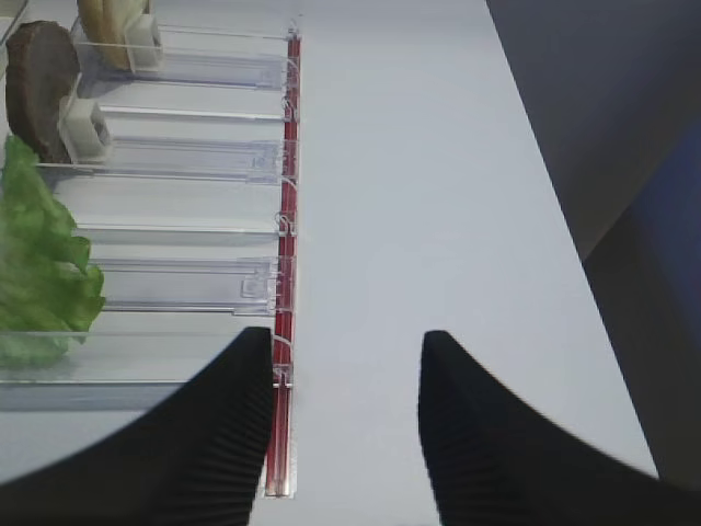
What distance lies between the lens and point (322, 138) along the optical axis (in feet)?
1.378

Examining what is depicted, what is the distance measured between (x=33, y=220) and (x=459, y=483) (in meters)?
0.234

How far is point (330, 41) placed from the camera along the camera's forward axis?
0.500m

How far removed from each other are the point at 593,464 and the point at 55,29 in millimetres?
370

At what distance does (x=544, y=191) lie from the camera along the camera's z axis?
0.411m

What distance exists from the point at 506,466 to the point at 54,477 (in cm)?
5.3

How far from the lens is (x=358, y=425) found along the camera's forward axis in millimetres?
288

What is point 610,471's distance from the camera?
0.065 metres

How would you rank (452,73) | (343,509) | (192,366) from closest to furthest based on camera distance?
(343,509) → (192,366) → (452,73)

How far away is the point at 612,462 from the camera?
6.9 cm

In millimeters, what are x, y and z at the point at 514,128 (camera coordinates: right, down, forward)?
(135, -99, 451)

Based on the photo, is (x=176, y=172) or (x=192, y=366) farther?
(x=176, y=172)

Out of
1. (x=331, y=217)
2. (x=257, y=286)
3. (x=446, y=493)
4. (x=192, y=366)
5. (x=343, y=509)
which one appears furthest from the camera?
(x=331, y=217)

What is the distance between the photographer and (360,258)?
13.95 inches

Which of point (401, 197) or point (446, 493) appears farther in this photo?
point (401, 197)

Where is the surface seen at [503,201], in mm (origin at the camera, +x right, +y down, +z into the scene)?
(112, -34, 399)

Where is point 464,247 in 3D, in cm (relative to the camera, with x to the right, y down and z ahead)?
(7.7, 0.0, 36.9)

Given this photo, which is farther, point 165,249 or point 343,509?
point 165,249

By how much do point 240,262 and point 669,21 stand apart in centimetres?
61.9

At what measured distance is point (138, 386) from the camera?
0.288 meters

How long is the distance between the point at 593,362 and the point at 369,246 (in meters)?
0.155

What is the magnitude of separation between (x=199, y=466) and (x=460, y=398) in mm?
42

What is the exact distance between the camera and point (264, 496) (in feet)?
0.861
